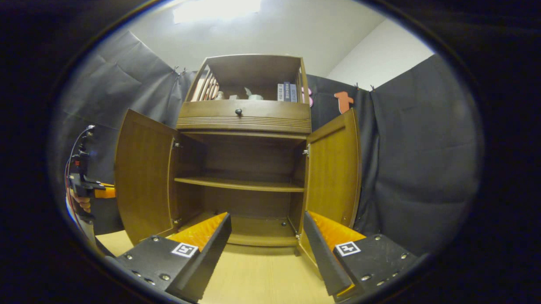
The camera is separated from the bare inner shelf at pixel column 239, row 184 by 508mm.
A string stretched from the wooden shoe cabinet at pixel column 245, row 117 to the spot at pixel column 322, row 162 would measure 332mm.
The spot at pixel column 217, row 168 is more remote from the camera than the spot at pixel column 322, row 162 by 405mm.
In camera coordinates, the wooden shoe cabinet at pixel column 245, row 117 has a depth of 514mm.
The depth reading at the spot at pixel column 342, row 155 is 279mm.
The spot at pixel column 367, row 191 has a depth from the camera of 909mm.
